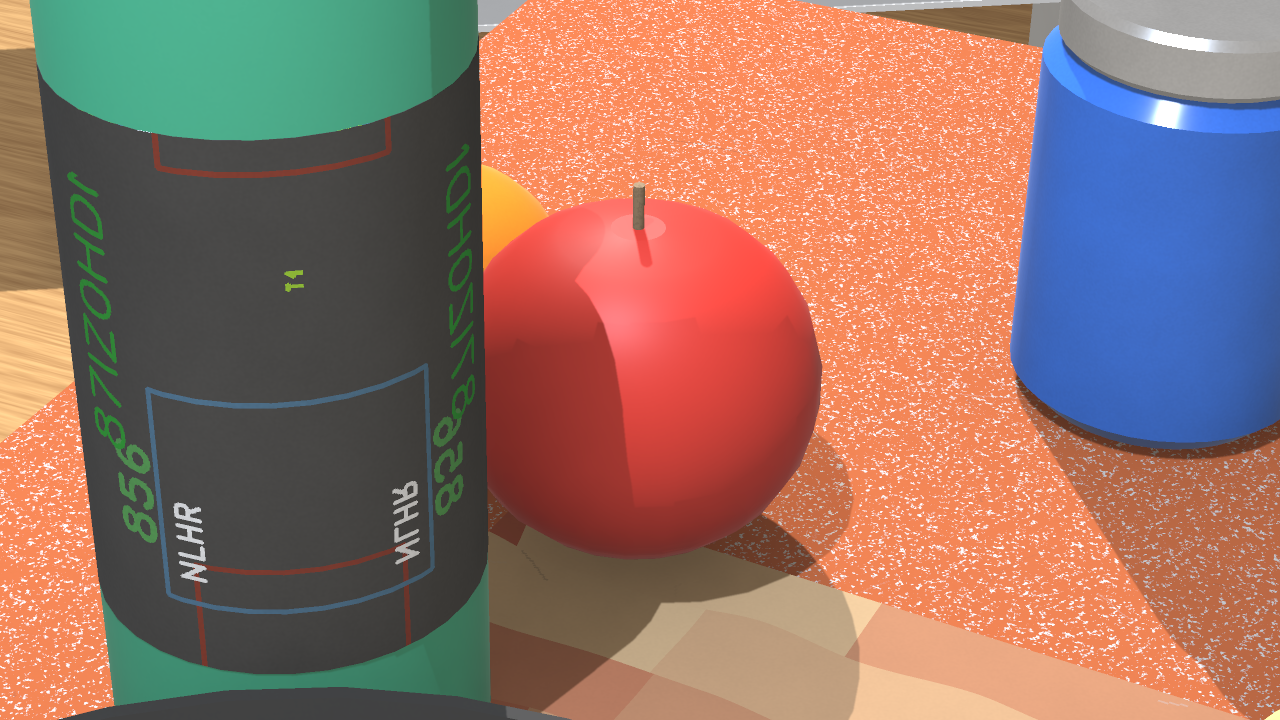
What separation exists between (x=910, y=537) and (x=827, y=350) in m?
0.082

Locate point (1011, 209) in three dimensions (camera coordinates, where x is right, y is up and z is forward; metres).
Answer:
(0.104, 0.042, 0.711)

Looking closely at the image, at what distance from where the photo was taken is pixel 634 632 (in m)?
0.543

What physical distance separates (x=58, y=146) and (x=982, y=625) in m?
0.231

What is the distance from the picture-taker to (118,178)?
0.418 meters

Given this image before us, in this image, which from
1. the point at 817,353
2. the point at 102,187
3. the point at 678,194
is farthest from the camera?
the point at 678,194

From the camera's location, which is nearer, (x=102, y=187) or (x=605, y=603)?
(x=102, y=187)

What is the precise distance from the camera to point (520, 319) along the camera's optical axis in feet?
1.737

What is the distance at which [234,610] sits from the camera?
0.459 metres

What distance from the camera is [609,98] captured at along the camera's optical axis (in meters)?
0.766

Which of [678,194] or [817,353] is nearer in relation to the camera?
[817,353]

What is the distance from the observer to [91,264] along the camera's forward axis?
434 millimetres

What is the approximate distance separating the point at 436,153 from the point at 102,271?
0.061 meters

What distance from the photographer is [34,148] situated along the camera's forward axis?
7.042 feet

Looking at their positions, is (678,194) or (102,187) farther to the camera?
(678,194)

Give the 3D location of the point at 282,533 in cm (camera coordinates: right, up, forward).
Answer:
(-6.3, -3.1, 45.0)

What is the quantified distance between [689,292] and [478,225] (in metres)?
0.082

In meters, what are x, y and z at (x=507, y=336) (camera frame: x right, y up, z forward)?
(-0.028, 0.005, 0.530)

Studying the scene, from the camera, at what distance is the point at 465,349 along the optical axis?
45.8cm

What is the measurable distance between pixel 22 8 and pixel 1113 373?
1.950 meters

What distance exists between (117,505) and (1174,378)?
0.844ft

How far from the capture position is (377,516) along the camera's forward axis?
45.5cm

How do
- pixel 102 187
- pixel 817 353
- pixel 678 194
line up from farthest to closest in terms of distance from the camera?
1. pixel 678 194
2. pixel 817 353
3. pixel 102 187
